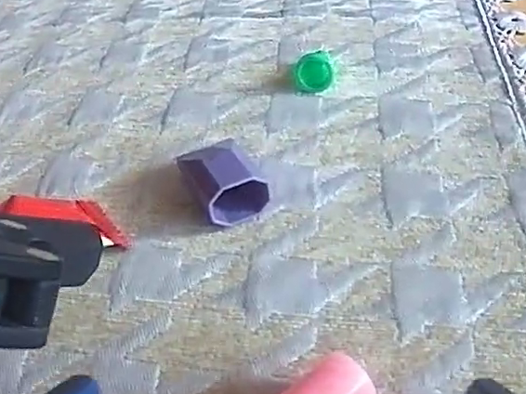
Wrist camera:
Query: To shift a zoomed-in viewing window from the purple faceted cup at pixel column 225, row 181 over to the small green cap at pixel column 312, row 72, would the window move left or right?
Result: right
Query: Calling sorted(objects, key=lambda o: o.y) on pixel coordinates with y pointing down, which is last, the purple faceted cup at pixel column 225, row 181 or the small green cap at pixel column 312, row 72?
Result: the purple faceted cup
Query: A crop window is centered on the purple faceted cup at pixel column 225, row 181. To re-center it on the small green cap at pixel column 312, row 72, which way should it slide, right or left?
Result: right
